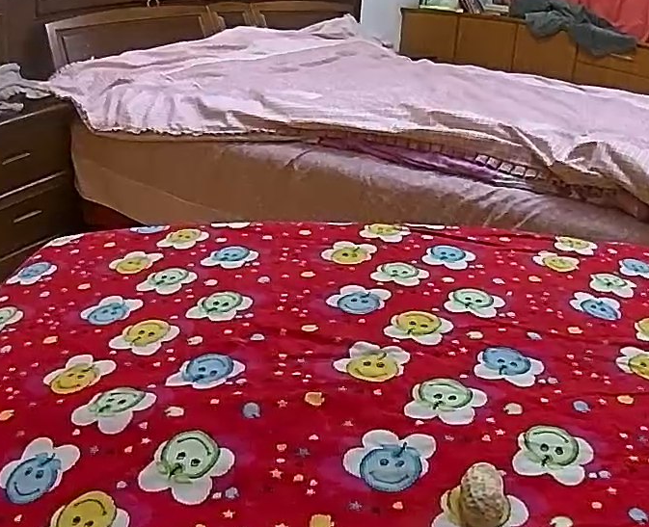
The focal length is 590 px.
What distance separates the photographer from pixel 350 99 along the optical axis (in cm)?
139.7

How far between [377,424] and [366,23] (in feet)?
11.504

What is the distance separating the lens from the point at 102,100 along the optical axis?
69.24 inches

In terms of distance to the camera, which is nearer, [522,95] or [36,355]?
[36,355]

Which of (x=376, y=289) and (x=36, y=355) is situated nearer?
(x=36, y=355)

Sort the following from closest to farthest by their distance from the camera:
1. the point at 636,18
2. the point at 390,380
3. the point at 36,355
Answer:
1. the point at 390,380
2. the point at 36,355
3. the point at 636,18

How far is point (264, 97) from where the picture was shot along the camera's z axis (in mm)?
1472

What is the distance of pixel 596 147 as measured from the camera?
92.2cm

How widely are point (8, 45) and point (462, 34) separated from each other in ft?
8.477

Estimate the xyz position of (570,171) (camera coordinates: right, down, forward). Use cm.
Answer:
(40.7, -17.2, 94.2)

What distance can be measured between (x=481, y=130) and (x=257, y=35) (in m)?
1.611

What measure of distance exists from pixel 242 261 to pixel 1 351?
181mm

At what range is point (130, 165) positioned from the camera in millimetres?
1607

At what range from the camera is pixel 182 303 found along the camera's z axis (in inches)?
14.70

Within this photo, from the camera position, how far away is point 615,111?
5.380 ft

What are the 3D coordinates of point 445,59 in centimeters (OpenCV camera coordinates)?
(70.0, -130.7, 352.6)

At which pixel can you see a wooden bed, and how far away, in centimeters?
(381, 130), 117.3 centimeters

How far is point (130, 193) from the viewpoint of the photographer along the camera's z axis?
1644 mm
